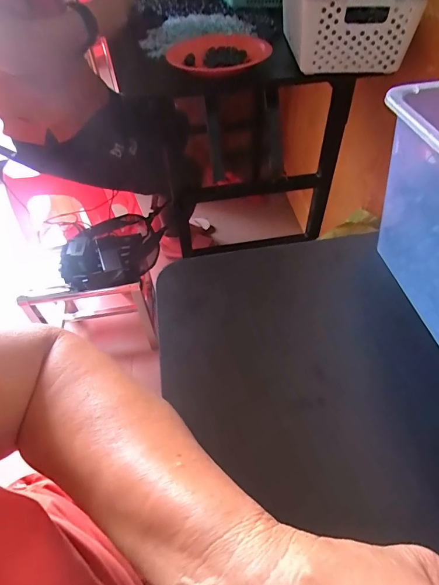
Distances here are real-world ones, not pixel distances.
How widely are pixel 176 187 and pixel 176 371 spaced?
0.920m

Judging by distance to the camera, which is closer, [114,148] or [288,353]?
[288,353]

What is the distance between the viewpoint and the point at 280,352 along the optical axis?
523 mm

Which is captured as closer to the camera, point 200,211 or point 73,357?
point 73,357

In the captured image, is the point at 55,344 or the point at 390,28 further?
the point at 390,28

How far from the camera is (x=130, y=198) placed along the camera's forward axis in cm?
140.8

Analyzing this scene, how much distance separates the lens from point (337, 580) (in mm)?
144

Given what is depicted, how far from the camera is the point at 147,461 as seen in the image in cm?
20.1

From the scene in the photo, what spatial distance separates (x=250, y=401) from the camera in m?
0.538

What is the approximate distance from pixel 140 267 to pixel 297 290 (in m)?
0.576

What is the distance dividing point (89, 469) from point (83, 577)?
2.35 inches

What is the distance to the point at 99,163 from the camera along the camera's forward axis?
3.709ft

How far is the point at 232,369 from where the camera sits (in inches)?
20.12

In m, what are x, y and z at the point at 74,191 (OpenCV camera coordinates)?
(-0.437, -0.303, 1.110)

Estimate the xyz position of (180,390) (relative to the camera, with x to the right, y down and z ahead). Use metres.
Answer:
(-0.053, 0.132, 0.498)

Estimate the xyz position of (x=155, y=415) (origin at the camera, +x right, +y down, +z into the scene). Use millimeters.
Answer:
(-40, 78, 233)

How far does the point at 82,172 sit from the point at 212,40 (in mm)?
573

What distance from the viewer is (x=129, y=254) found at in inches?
41.80

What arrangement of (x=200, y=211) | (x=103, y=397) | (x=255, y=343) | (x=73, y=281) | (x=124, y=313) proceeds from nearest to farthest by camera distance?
1. (x=103, y=397)
2. (x=255, y=343)
3. (x=73, y=281)
4. (x=124, y=313)
5. (x=200, y=211)

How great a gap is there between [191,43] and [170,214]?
41.3cm

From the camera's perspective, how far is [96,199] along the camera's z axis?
1137 mm

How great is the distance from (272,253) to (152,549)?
1.015 feet

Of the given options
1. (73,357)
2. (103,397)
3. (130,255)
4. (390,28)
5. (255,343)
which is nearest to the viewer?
(103,397)
